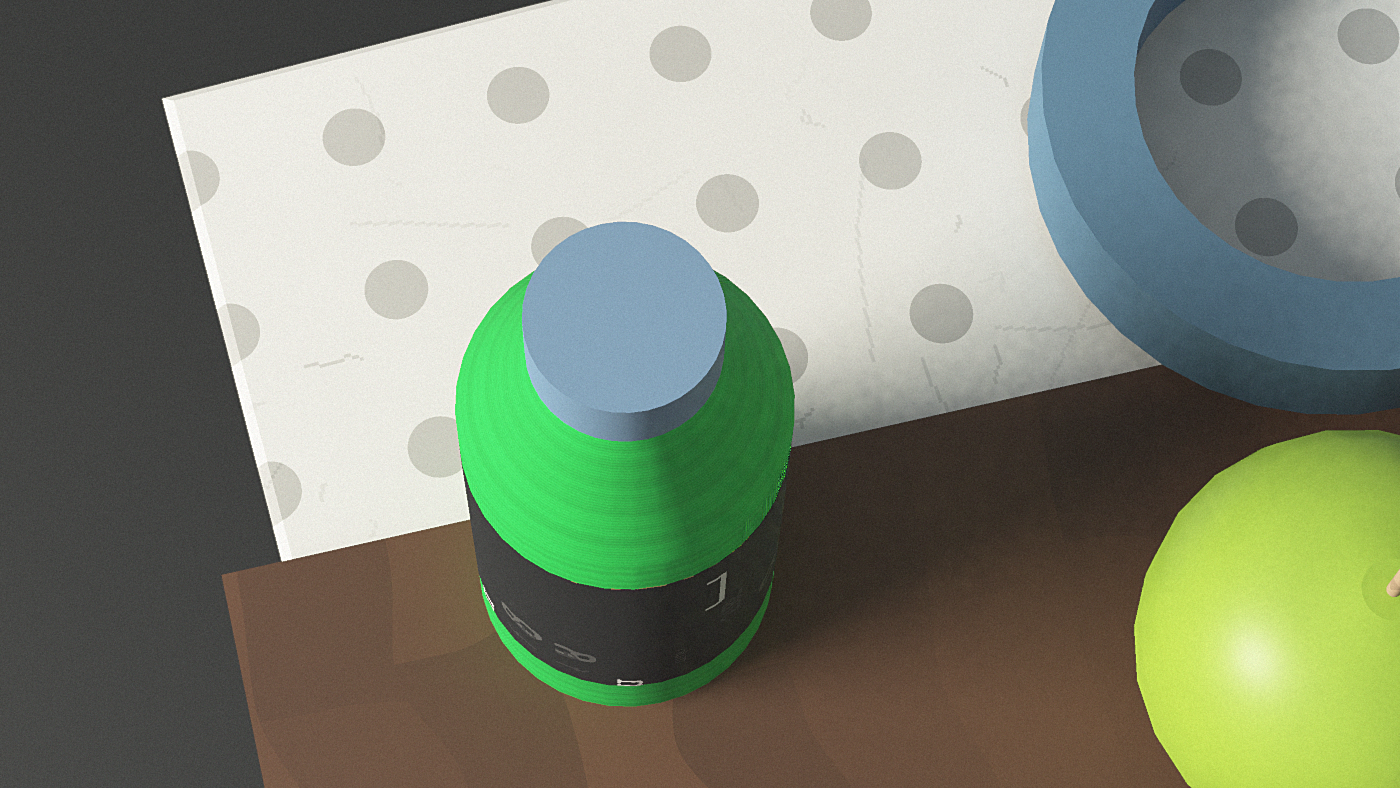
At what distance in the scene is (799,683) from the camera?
60.5cm

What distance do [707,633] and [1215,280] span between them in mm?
116

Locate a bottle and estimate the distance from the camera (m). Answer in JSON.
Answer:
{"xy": [625, 465], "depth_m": 0.506}

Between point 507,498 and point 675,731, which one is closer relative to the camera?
point 507,498

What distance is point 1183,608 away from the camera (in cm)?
55.7

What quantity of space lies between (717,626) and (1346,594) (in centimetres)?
10.5

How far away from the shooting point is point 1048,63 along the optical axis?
621 mm

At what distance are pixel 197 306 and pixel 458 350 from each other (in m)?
0.663

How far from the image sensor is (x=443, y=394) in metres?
0.625

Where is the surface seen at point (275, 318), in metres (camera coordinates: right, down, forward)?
(-0.079, -0.014, 0.630)

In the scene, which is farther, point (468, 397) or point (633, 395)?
point (468, 397)

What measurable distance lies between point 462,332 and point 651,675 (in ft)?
0.275

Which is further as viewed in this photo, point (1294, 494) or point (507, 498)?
point (1294, 494)

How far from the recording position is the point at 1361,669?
54.0 centimetres

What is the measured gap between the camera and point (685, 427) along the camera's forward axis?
50.5 centimetres

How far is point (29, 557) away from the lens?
1241 mm

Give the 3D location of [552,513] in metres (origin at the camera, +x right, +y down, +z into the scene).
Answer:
(-0.023, 0.018, 0.516)

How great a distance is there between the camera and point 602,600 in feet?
1.767
